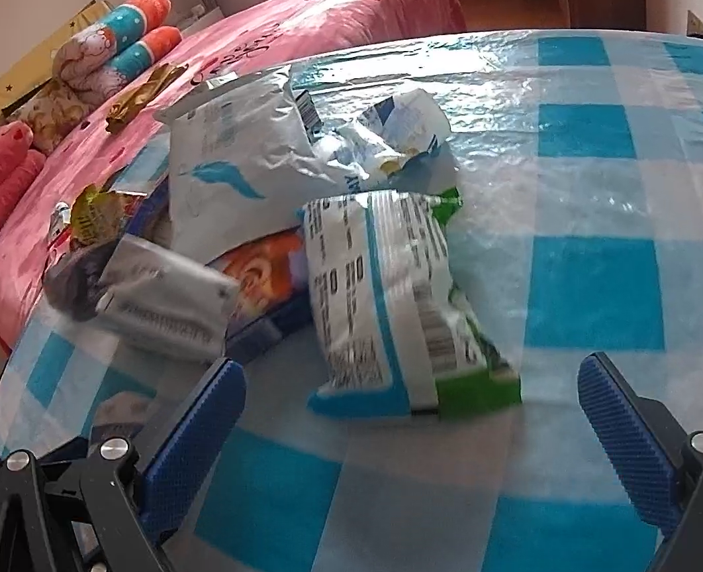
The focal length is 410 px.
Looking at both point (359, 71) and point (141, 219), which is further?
point (359, 71)

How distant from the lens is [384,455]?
140mm

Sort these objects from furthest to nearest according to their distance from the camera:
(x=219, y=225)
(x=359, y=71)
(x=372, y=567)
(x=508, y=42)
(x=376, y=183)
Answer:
(x=359, y=71)
(x=508, y=42)
(x=376, y=183)
(x=219, y=225)
(x=372, y=567)

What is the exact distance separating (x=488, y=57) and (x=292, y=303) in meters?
0.25

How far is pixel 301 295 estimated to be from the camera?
0.567 ft

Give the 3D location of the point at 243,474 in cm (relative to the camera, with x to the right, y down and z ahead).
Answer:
(-4.7, 7.9, 15.4)

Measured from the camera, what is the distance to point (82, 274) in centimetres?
13.3

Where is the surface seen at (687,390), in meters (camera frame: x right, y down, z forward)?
(0.116, 0.042, 0.105)

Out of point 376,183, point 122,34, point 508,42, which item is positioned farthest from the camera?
point 122,34

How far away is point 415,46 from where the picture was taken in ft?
1.07

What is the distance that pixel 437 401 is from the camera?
0.13 meters

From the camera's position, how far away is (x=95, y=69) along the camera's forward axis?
1564 millimetres

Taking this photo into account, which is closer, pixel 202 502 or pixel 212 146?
pixel 202 502

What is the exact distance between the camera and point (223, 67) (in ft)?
2.94

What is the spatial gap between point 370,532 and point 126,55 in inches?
89.92

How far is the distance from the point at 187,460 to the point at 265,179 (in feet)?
0.46

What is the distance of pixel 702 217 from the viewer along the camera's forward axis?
13.5cm

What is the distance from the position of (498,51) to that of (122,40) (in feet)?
6.96

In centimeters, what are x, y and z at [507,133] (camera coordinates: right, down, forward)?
(8.9, -8.8, 21.3)

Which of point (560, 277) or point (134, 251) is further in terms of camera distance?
point (560, 277)

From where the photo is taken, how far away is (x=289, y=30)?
0.87 metres

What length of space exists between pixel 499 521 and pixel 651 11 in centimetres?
156.8

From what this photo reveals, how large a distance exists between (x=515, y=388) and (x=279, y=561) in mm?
111
